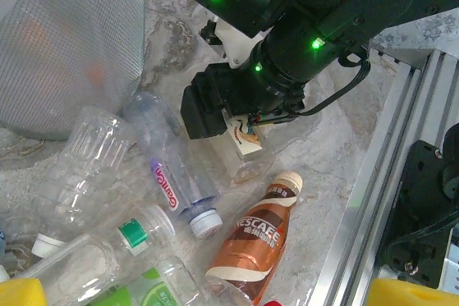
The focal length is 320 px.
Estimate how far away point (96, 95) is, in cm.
35.7
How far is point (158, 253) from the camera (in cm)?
35.3
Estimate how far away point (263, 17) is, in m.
0.241
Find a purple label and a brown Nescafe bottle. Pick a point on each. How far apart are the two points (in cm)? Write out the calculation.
Purple label: at (157, 169), depth ≈ 35.3 cm
Brown Nescafe bottle: at (244, 265), depth ≈ 29.5 cm
Gap across the image ≈ 12.5 cm
Depth gap = 35.3 − 29.5 = 5.8 cm
Straight-line distance = √(gap across the image² + depth gap²) = √(12.5² + 5.8²) = 13.8 cm
